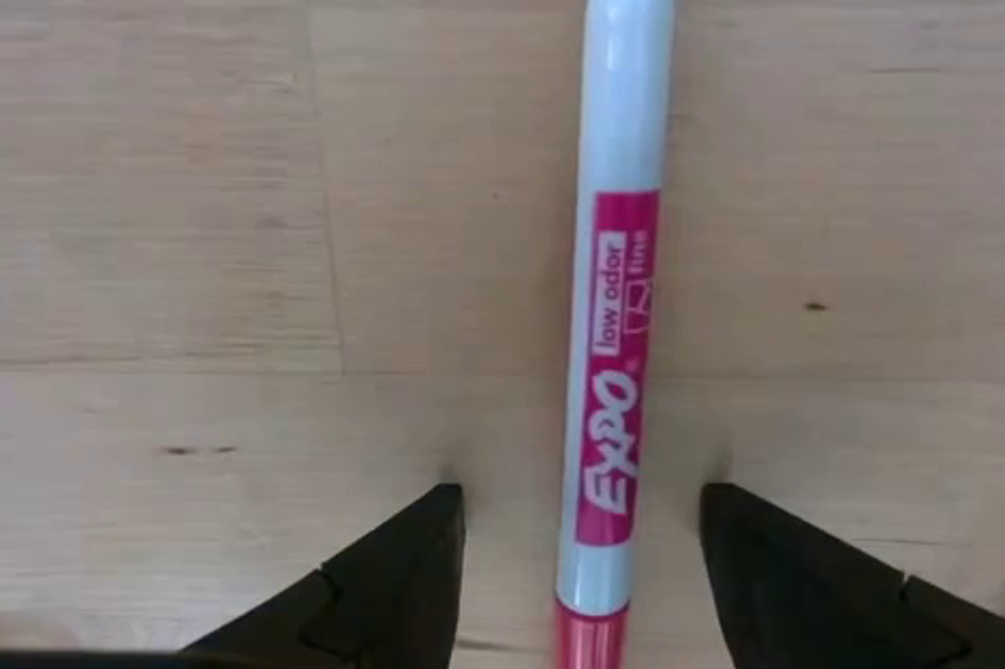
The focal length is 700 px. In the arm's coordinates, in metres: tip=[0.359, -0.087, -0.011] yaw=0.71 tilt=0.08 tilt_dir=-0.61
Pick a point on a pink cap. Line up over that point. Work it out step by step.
Pink cap: at (591, 633)
Going straight down, the gripper lands at: (564, 512)
Offset right in the image ≈ 0.003 m
Offset up in the image ≈ -0.012 m
Image right, in the arm's axes = (cos(yaw), sin(yaw)) = (cos(0.71), sin(0.71)) = (0.758, 0.652)
Image up, in the arm's axes = (-sin(yaw), cos(yaw)) = (-0.652, 0.758)
Move = offset right * image right + offset up * image up = 0.003 * (0.758, 0.652) + (-0.012) * (-0.652, 0.758) = (0.010, -0.007) m
New position = tip + move = (0.359, -0.087) + (0.010, -0.007) = (0.369, -0.094) m
Length of the move = sqrt(0.010^2 + (-0.007)^2) = 0.012 m
Lined up to begin with (within 0.02 m)? 0.012 < 0.02, so yes
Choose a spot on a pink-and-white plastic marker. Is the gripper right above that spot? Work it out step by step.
Pink-and-white plastic marker: at (606, 456)
Going straight down, the gripper lands at: (564, 512)
Offset right in the image ≈ 0.004 m
Offset up in the image ≈ 0.018 m
Image right, in the arm's axes = (cos(yaw), sin(yaw)) = (cos(0.71), sin(0.71)) = (0.758, 0.652)
Image up, in the arm's axes = (-sin(yaw), cos(yaw)) = (-0.652, 0.758)
Move = offset right * image right + offset up * image up = 0.004 * (0.758, 0.652) + 0.018 * (-0.652, 0.758) = (-0.009, 0.016) m
New position = tip + move = (0.359, -0.087) + (-0.009, 0.016) = (0.350, -0.071) m
Length of the move = sqrt((-0.009)^2 + 0.016^2) = 0.018 m
Lined up (within 0.02 m)? 0.018 < 0.02, so yes
